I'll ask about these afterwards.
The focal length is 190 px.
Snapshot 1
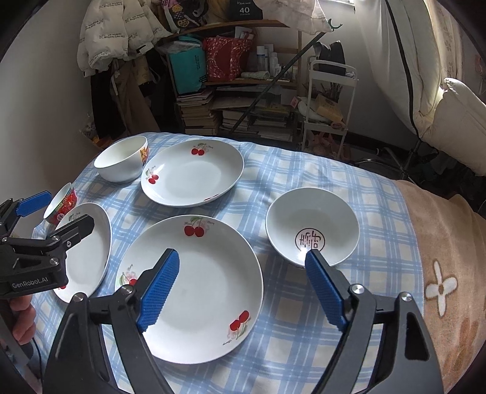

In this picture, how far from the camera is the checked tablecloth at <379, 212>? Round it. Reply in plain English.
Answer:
The distance from the camera to the checked tablecloth at <379, 212> is 25 centimeters.
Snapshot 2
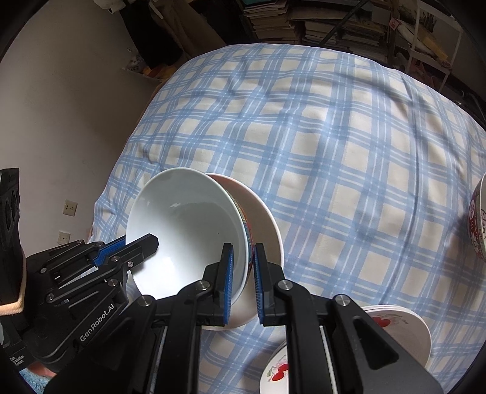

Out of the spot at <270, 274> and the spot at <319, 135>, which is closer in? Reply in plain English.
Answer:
Of the spot at <270, 274> and the spot at <319, 135>, the lower depth value goes to the spot at <270, 274>.
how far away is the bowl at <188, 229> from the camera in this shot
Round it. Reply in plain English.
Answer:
The bowl at <188, 229> is at a depth of 16 centimeters.
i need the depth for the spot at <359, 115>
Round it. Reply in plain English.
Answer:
Measured from the camera, the spot at <359, 115> is 18 centimeters away.
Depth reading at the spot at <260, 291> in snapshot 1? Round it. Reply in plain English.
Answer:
From the lens, the spot at <260, 291> in snapshot 1 is about 18 centimeters away.
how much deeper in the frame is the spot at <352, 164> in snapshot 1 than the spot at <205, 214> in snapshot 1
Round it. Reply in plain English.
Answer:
The additional distance from the camera to the spot at <352, 164> in snapshot 1, beyond the spot at <205, 214> in snapshot 1, is 63 centimeters.
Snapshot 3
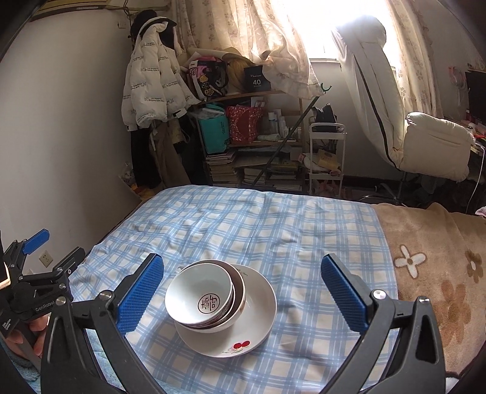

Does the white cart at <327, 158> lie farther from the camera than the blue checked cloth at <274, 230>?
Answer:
Yes.
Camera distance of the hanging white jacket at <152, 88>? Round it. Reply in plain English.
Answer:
The hanging white jacket at <152, 88> lies at roughly 81 centimeters from the camera.
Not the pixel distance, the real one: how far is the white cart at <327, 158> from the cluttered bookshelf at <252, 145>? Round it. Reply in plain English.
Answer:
The distance separating the white cart at <327, 158> and the cluttered bookshelf at <252, 145> is roughly 49 centimeters.
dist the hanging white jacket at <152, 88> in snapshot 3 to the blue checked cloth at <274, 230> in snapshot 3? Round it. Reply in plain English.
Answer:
The actual distance between the hanging white jacket at <152, 88> in snapshot 3 and the blue checked cloth at <274, 230> in snapshot 3 is close to 97 centimeters.
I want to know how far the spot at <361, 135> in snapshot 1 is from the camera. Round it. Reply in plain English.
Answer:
The spot at <361, 135> in snapshot 1 is at a depth of 104 centimeters.
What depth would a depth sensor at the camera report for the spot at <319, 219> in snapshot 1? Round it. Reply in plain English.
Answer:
From where the picture was taken, the spot at <319, 219> in snapshot 1 is about 24 centimeters away.
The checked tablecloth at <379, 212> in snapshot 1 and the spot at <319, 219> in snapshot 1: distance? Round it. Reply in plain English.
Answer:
The distance of the checked tablecloth at <379, 212> in snapshot 1 from the spot at <319, 219> in snapshot 1 is about 12 centimeters.
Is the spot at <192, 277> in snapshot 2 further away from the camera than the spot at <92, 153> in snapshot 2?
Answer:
No.
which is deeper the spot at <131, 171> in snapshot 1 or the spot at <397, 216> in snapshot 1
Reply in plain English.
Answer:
Of the pair the spot at <131, 171> in snapshot 1 and the spot at <397, 216> in snapshot 1, the one farther out is the spot at <131, 171> in snapshot 1.
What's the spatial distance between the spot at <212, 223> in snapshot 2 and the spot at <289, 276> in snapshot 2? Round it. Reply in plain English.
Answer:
Going straight from the spot at <212, 223> in snapshot 2 to the spot at <289, 276> in snapshot 2 covers 9 centimeters.
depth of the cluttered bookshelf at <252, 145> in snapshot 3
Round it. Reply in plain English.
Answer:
The camera sees the cluttered bookshelf at <252, 145> in snapshot 3 at a depth of 120 centimeters.
